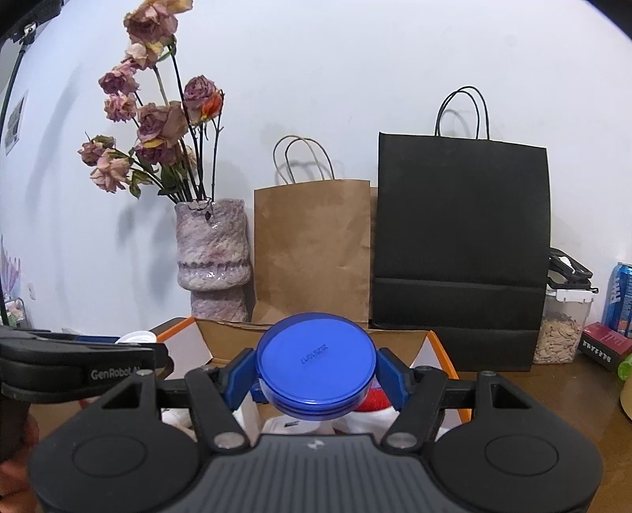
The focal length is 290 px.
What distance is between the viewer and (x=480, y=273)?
34.8 cm

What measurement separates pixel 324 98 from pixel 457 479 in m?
0.56

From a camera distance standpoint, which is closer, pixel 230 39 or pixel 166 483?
pixel 166 483

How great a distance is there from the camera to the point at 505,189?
0.32 meters

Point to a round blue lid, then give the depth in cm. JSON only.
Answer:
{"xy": [315, 363], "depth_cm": 13.8}

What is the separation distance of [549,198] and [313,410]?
1.313 feet

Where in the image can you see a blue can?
[622,296]

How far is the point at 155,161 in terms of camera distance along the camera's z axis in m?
0.36

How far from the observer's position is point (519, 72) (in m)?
0.34

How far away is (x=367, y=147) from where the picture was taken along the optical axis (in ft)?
1.50

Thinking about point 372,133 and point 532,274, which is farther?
point 372,133

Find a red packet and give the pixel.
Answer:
(606,345)

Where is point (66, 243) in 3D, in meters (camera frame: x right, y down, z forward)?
(-0.891, -0.148, 0.751)

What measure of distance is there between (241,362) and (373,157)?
43.7 cm

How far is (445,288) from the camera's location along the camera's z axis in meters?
0.36

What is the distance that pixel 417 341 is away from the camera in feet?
1.15

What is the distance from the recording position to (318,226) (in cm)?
44.5

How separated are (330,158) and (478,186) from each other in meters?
0.26

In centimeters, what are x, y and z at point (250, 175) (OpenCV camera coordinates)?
(-12.7, -20.8, 52.3)

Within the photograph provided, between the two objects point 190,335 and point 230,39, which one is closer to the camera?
point 190,335
